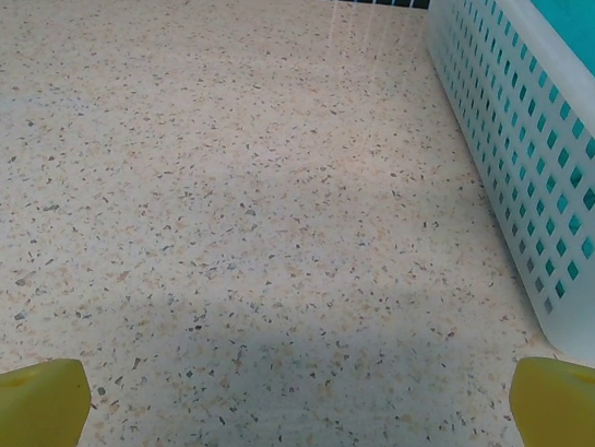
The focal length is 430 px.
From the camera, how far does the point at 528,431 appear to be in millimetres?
89

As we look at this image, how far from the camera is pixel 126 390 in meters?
0.162

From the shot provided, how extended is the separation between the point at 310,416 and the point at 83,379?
96mm

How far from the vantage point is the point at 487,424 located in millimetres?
168

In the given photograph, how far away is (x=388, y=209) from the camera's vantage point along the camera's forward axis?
237 mm

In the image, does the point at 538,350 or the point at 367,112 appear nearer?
the point at 538,350

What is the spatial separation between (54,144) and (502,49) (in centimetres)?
24.6

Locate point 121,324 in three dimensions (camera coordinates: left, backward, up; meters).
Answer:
(0.074, -0.179, -0.042)

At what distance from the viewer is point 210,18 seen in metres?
0.360

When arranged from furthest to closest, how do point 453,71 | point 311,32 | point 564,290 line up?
point 311,32, point 453,71, point 564,290

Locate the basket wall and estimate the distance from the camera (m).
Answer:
(509, 131), 0.208 m

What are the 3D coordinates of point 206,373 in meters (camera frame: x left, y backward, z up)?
(0.036, -0.170, -0.060)

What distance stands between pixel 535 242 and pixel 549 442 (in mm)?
126

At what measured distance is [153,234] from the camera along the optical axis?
21.0 cm

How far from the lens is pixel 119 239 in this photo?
8.11 inches

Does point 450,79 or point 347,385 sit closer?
point 347,385

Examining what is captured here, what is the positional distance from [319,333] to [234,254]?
0.185 feet

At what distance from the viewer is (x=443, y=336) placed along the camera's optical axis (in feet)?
0.627
